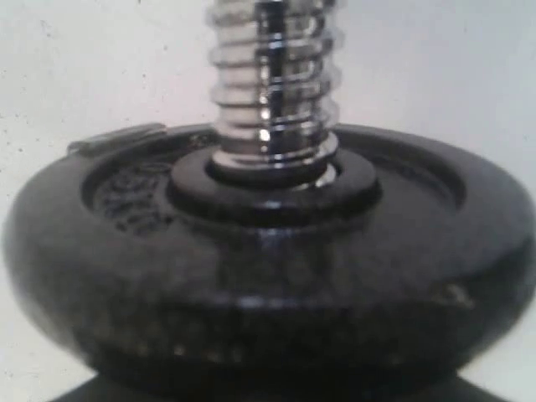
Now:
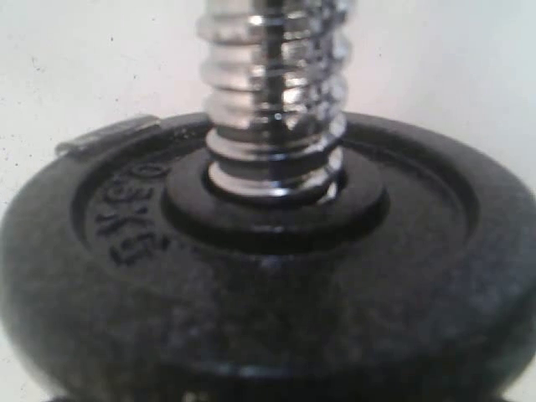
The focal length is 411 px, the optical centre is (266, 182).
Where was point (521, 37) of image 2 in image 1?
out of view
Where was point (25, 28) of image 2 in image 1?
out of view
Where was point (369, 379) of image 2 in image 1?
on the gripper
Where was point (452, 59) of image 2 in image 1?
out of view
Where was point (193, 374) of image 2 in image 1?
on the gripper
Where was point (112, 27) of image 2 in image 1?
out of view
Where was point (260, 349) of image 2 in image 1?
on the gripper
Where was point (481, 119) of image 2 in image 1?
out of view
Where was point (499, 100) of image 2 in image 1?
out of view
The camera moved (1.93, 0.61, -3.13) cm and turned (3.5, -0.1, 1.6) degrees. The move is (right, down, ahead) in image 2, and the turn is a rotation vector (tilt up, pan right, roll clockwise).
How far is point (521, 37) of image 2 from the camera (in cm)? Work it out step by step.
Same point in image 1: out of view, so can't triangulate
Depth by eye ≈ 18.4 cm
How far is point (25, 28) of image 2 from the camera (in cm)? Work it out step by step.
Same point in image 1: out of view, so can't triangulate
Depth by eye ≈ 18.8 cm
